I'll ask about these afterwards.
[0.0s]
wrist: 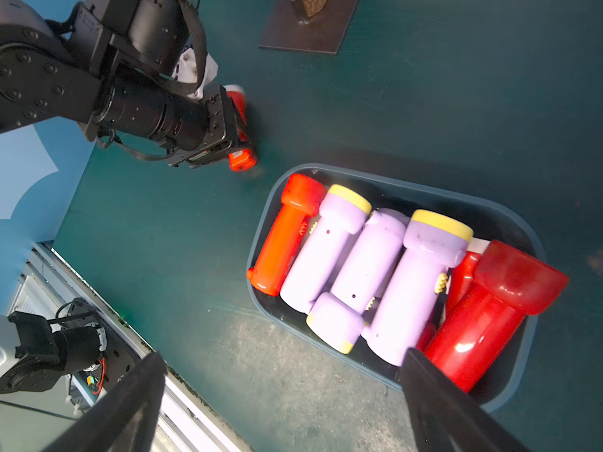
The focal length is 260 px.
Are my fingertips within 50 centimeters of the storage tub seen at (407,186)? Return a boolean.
True
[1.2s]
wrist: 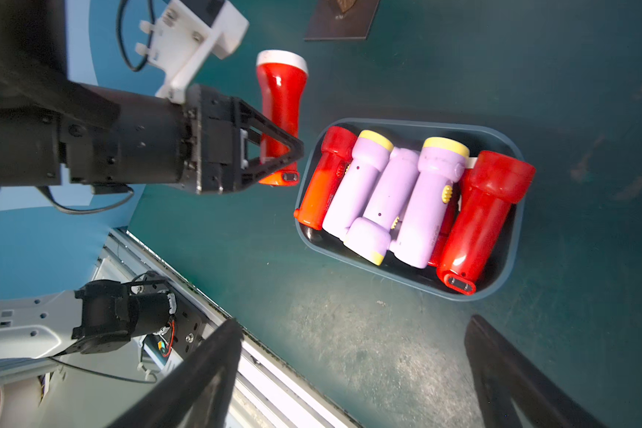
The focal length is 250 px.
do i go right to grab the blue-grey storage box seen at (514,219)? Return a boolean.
True
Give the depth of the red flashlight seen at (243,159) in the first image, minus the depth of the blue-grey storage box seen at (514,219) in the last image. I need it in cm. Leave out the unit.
14.9
